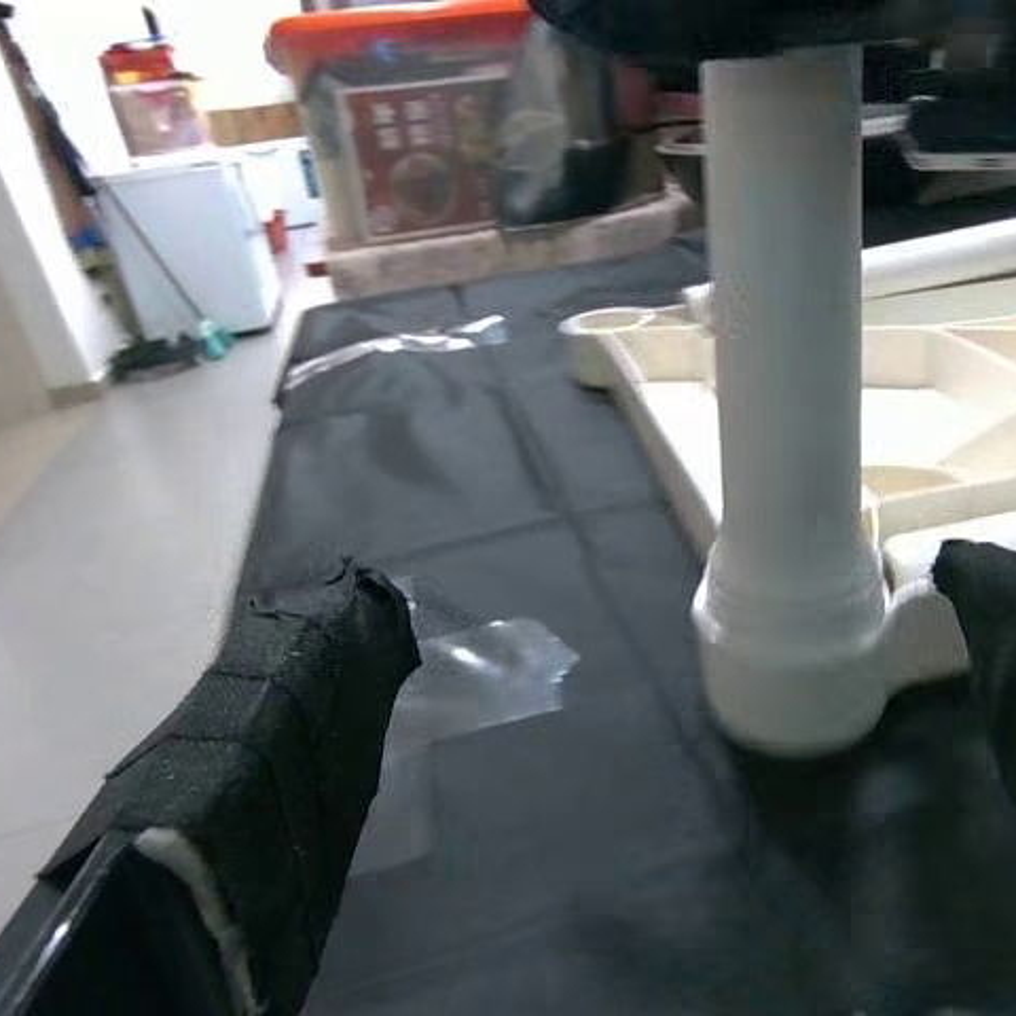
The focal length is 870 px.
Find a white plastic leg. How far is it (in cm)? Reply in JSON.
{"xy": [790, 602], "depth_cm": 21.6}
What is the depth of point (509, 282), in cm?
83.8
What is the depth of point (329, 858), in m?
0.079
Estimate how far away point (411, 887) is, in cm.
21.7
